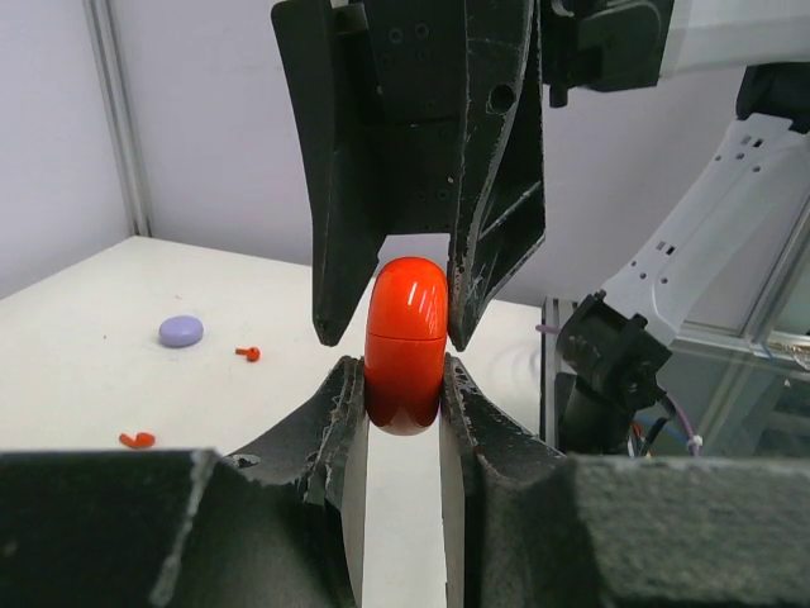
The actual length of the case is close to 0.05 meters.
Between the case and the lavender disc, the nearer to the camera turns out to be the case.
The case is roughly 0.02 meters across.
